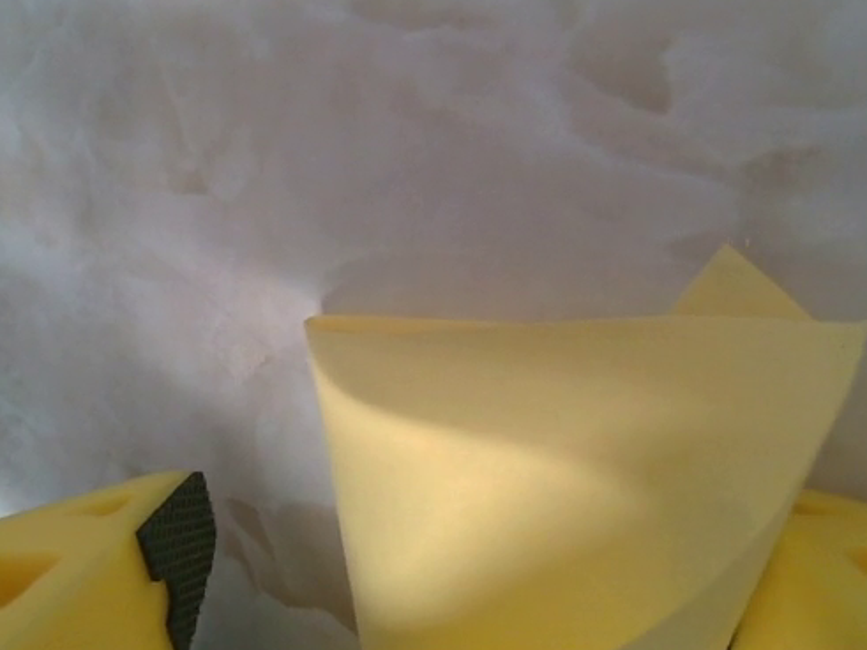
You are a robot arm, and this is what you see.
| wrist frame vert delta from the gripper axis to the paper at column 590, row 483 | up 10 mm |
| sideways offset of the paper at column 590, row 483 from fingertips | right 17 mm |
